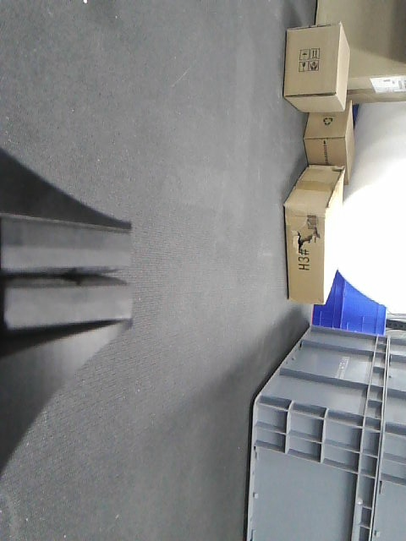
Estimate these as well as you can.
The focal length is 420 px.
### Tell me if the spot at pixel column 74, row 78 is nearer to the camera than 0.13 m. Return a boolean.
false

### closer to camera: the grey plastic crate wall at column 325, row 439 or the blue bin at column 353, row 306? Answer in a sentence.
Comparing the grey plastic crate wall at column 325, row 439 with the blue bin at column 353, row 306, the nearer to the camera is the grey plastic crate wall.

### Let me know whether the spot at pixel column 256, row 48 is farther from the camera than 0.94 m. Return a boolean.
false

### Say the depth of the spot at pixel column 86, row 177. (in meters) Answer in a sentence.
From the viewpoint of this photo, the spot at pixel column 86, row 177 is 0.320 m away.

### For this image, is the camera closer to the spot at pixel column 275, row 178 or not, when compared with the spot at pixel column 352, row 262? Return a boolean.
true

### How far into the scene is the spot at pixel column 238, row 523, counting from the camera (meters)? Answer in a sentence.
The spot at pixel column 238, row 523 sits 0.745 m from the camera.

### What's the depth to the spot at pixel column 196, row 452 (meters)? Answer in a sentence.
The distance between the camera and the spot at pixel column 196, row 452 comes out to 0.557 m.

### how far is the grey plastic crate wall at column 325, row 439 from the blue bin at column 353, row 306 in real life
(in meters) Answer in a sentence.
From the blue bin at column 353, row 306 to the grey plastic crate wall at column 325, row 439 it is 0.897 m.

